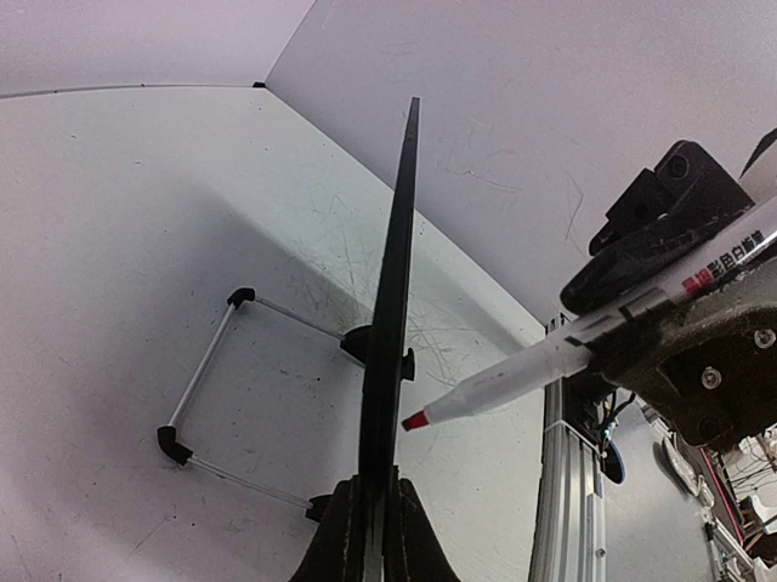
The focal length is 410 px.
Q: In the camera on the hand, the marker @ (562, 354) is how much up or down from the gripper center line, in cm?
A: up by 4.4
Q: gripper to the marker @ (562, 354): go left or go right?
A: right
